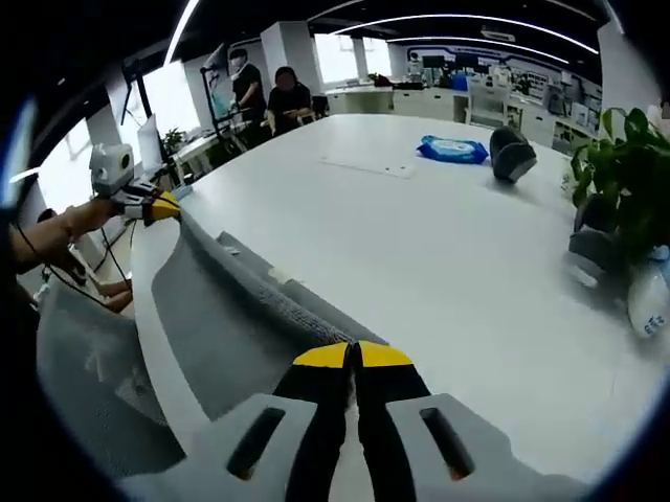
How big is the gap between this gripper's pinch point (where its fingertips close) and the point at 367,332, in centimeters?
8.5

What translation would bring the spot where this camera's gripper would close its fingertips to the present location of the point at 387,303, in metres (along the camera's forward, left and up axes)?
(0.104, -0.033, -0.010)

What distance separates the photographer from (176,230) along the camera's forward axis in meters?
0.44

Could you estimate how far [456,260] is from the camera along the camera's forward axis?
0.845ft

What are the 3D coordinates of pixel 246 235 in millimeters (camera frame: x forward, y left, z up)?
(366, 179, 14)

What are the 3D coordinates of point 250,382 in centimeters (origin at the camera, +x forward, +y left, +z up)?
(17.4, 9.6, -13.8)

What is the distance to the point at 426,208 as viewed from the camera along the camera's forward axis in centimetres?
34.5

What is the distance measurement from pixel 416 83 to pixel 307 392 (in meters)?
3.13

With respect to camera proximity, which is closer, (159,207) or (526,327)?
(526,327)

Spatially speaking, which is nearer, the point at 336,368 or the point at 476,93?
the point at 336,368

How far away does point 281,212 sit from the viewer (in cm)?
40.1

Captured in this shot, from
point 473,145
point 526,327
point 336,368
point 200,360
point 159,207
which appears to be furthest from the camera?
point 473,145

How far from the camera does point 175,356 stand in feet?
0.65

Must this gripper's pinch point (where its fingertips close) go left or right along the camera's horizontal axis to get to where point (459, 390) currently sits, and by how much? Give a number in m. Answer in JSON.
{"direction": "right", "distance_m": 0.089}

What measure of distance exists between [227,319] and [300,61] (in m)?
4.84

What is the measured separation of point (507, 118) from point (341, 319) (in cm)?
263.0

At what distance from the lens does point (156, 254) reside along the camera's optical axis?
381 millimetres

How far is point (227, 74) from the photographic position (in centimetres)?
120.7

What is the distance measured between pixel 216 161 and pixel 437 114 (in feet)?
8.90

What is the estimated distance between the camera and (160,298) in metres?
0.27

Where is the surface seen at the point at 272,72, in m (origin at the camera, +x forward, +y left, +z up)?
(3.358, 1.531, 3.523)

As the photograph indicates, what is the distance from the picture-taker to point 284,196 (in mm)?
447

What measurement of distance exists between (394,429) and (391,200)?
36.1 cm

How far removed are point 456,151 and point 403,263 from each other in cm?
37.2

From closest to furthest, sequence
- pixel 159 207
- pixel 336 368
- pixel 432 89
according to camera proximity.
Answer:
pixel 336 368
pixel 159 207
pixel 432 89

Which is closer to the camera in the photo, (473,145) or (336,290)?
(336,290)

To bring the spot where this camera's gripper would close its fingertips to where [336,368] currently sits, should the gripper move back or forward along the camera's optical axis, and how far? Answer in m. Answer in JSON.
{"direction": "back", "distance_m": 0.048}
